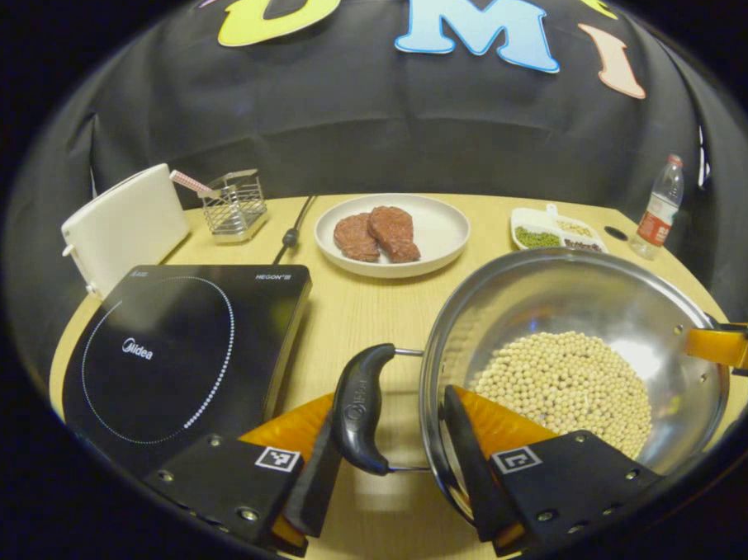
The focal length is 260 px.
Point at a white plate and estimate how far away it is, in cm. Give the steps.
Pixel: (442, 224)
Opposite edges: (315, 236), (468, 236)
Size in pixels = 468 - 315 = 153 px
Physical size ≈ 21.2 cm
Distance from the camera = focal length * physical size / size in pixels = 260 * 21.2 / 153 = 36.0 cm
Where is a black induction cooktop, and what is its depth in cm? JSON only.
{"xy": [181, 352], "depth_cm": 14.0}
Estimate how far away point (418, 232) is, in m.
0.384
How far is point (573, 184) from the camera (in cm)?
51.4
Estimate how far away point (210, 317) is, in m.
0.172
